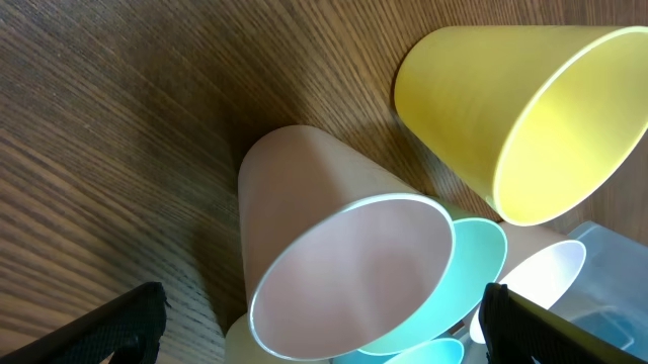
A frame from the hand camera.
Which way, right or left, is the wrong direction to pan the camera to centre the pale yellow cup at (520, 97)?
Left.
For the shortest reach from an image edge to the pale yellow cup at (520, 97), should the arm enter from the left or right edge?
Right.
